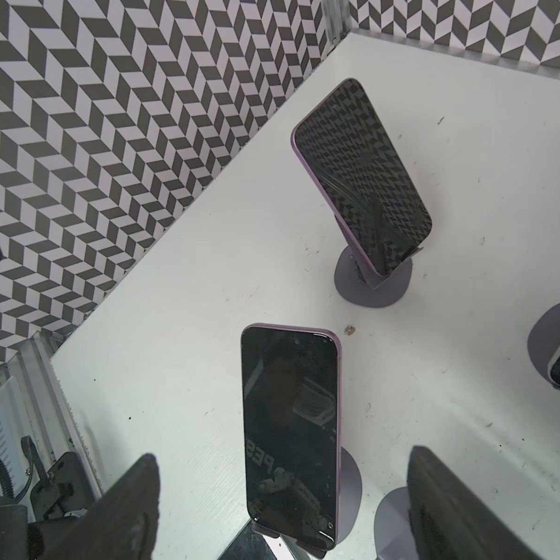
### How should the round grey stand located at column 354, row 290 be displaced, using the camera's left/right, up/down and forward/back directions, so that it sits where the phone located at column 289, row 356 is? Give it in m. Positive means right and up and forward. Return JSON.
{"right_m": -0.085, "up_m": -0.042, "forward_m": -0.138}

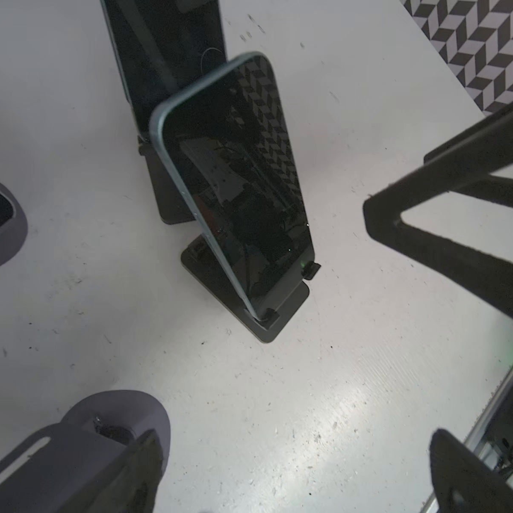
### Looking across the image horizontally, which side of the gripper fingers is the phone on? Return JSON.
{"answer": "left"}

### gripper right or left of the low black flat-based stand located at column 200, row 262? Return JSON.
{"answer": "right"}

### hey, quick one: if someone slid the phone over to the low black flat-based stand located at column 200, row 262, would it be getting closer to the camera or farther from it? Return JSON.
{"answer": "farther"}

